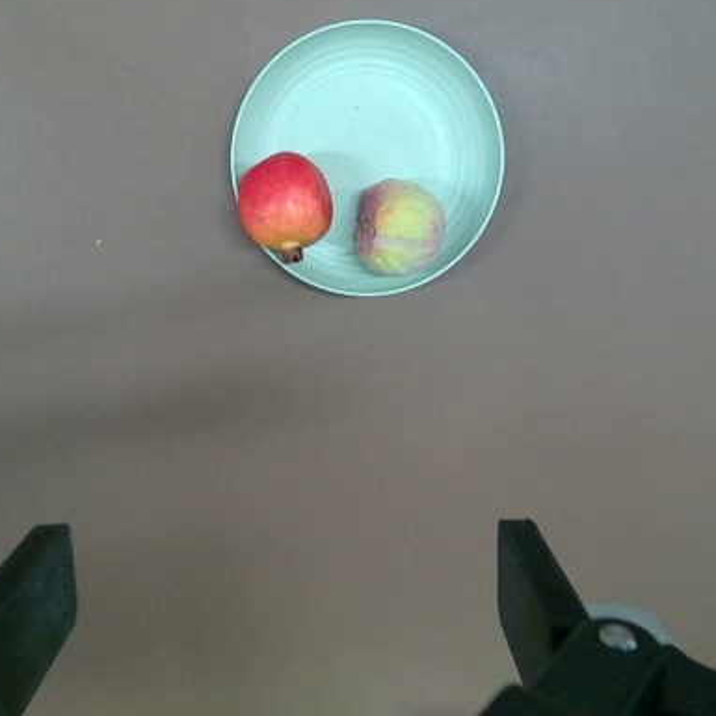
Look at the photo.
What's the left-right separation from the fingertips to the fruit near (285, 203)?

left by 0.022 metres

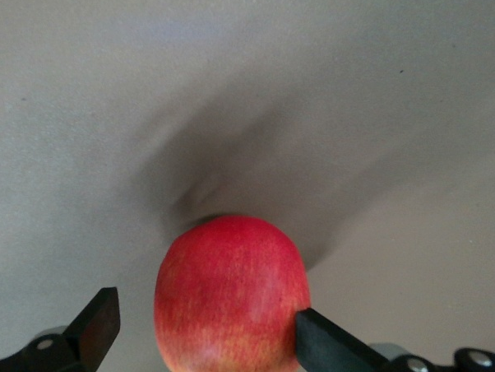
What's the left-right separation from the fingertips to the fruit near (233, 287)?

right by 0.010 metres

